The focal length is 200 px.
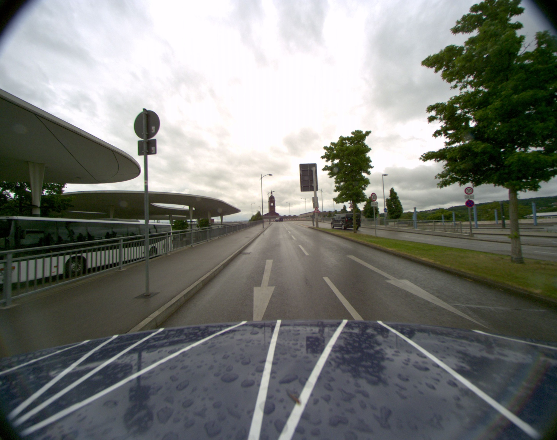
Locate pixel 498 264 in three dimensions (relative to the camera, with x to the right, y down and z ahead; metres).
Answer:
(6.34, 1.21, 5.66)

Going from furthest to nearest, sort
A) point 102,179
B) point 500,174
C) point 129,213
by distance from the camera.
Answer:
point 129,213
point 102,179
point 500,174

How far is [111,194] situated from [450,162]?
32.4 m

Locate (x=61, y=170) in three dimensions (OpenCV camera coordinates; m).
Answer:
(-14.84, -3.50, 13.30)

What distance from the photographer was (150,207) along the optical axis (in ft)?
119

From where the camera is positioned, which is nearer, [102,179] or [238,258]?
[238,258]

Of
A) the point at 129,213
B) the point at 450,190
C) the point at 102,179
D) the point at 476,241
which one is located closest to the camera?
the point at 450,190

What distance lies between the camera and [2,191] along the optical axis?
19.4 m

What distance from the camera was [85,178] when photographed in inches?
602

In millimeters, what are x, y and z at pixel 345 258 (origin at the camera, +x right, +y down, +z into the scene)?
(2545, 1403, 7543)

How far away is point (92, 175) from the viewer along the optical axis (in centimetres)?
1472

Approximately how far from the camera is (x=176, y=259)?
26.4 feet

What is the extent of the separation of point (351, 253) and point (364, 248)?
1.22m

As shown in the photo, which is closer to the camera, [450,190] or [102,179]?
[450,190]

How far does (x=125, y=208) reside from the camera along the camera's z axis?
33409 mm

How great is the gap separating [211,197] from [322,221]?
28192mm

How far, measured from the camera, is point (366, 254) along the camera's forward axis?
322 inches

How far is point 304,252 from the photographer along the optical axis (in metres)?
9.19

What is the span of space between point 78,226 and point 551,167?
18.3 m

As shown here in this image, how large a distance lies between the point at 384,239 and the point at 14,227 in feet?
60.5

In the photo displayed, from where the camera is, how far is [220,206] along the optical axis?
3918cm

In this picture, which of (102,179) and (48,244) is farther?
(102,179)

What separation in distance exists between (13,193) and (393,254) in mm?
34878
